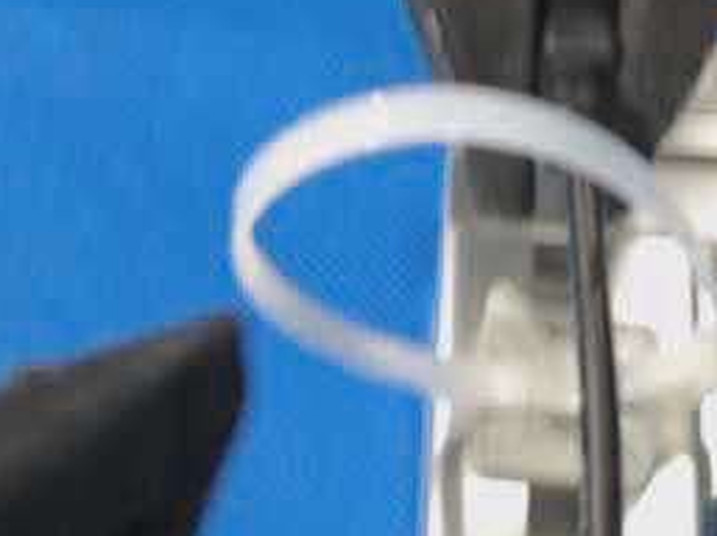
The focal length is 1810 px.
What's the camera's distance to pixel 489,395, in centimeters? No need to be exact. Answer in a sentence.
The camera is separated from pixel 489,395 by 19 centimeters.
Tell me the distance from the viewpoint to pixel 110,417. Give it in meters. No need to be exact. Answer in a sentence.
Pixel 110,417 appears at a camera distance of 0.12 meters.
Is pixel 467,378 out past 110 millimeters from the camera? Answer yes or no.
Yes.
